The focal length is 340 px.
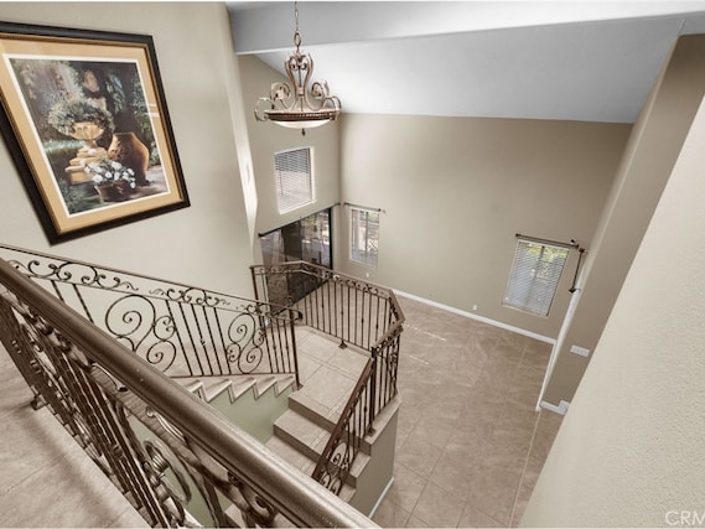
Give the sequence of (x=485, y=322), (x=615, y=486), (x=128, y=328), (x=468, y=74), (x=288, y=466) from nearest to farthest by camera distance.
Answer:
(x=288, y=466) → (x=615, y=486) → (x=128, y=328) → (x=468, y=74) → (x=485, y=322)

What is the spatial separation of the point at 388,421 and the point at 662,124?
12.2ft

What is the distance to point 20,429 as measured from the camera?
1545mm

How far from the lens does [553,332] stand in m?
6.43

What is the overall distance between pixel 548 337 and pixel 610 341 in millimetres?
5748

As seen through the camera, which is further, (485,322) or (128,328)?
(485,322)

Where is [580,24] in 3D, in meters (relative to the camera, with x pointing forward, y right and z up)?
(2.58, 1.70, 1.79)

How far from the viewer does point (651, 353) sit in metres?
0.95

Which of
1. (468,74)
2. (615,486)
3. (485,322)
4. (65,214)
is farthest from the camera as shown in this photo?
(485,322)

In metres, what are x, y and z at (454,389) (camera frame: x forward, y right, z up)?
(5.34, 1.58, -1.96)

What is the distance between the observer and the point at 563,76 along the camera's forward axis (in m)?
4.20

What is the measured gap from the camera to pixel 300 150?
6.79m

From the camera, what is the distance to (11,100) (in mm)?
2203

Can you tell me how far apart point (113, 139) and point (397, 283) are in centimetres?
622

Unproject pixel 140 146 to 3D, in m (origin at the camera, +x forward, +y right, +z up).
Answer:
(2.98, -1.93, 1.07)

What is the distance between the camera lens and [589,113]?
4.93 meters

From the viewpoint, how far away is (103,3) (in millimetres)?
2558

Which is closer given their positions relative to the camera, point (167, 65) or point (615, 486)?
point (615, 486)

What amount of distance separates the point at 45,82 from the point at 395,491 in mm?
4960

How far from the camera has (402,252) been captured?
7644 mm

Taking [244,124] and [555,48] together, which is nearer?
[555,48]

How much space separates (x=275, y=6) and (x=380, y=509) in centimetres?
567

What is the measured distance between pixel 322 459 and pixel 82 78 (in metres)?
3.34
